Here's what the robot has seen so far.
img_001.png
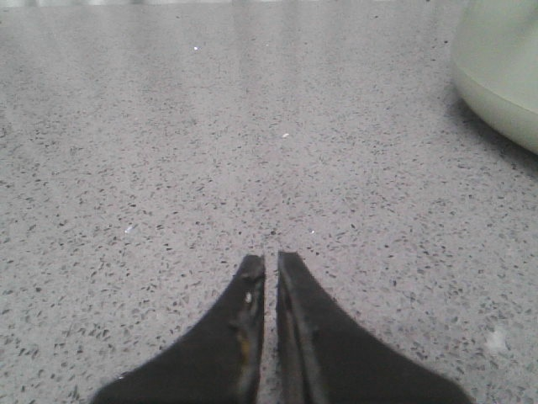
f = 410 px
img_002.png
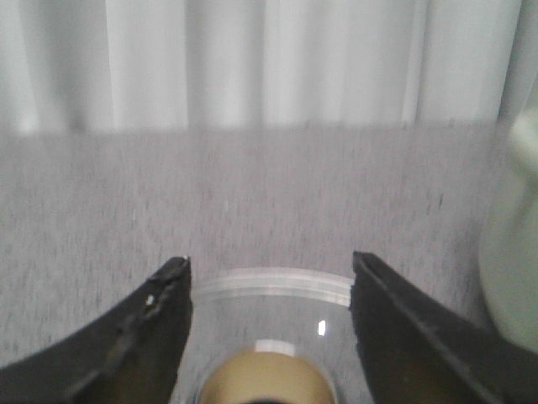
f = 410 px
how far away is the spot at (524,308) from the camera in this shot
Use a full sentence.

The range from the camera to the spot at (524,308) is 16.8 cm.

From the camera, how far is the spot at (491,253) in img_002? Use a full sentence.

The spot at (491,253) in img_002 sits 19.9 cm from the camera.

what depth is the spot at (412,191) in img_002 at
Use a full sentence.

Relative to the camera, the spot at (412,191) in img_002 sits at a depth of 38.4 cm.

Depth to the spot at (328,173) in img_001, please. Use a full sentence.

In camera coordinates, the spot at (328,173) in img_001 has a depth of 23.9 cm.

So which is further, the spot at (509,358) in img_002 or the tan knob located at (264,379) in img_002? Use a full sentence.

Between the spot at (509,358) in img_002 and the tan knob located at (264,379) in img_002, the one lying at greater depth is the tan knob located at (264,379) in img_002.

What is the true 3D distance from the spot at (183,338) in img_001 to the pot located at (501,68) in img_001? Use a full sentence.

distance from the spot at (183,338) in img_001 to the pot located at (501,68) in img_001 is roughly 22.7 cm

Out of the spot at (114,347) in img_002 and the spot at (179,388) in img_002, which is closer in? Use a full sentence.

Of the spot at (114,347) in img_002 and the spot at (179,388) in img_002, the camera is closer to the spot at (114,347) in img_002.

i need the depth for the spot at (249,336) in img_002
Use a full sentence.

The spot at (249,336) in img_002 appears at a camera distance of 22.3 cm.

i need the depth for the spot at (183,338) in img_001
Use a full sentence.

Seen from the camera, the spot at (183,338) in img_001 lies at a depth of 7.0 cm.

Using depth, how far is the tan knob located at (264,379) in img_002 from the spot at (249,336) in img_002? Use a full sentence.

Measured in 3D, the distance from the tan knob located at (264,379) in img_002 to the spot at (249,336) in img_002 is 10.1 cm.

